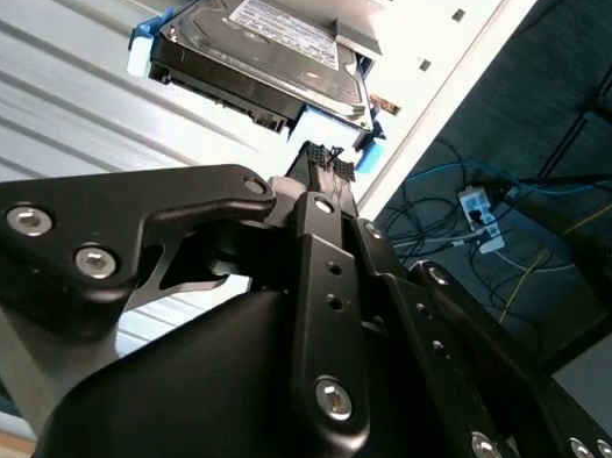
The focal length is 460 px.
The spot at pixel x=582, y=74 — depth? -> 111.6cm
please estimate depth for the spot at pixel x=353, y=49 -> 28.6cm
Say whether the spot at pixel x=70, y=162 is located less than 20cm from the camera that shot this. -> No
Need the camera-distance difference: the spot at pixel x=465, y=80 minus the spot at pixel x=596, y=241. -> -103.4cm
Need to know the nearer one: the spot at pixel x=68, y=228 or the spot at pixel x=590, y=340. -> The spot at pixel x=68, y=228
